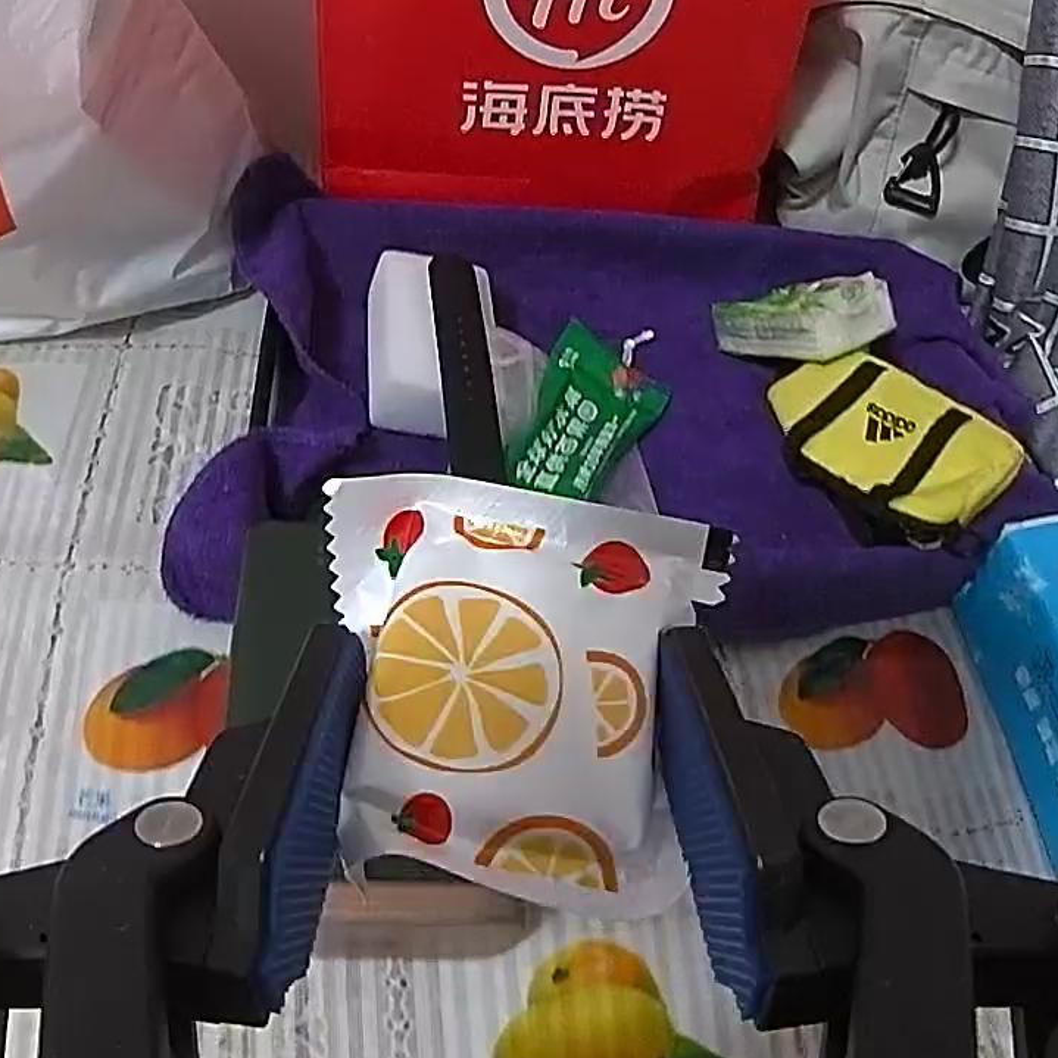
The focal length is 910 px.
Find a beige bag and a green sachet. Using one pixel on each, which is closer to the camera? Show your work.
Beige bag: at (905, 108), depth ≈ 43.6 cm
Green sachet: at (589, 424), depth ≈ 37.4 cm
Comparison: 37.4 < 43.6
Answer: green sachet
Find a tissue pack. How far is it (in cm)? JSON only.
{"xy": [802, 314], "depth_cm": 37.3}
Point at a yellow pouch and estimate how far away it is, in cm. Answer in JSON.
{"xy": [890, 446], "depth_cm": 34.6}
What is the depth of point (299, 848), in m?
0.078
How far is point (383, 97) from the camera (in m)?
0.394
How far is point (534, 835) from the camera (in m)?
0.102
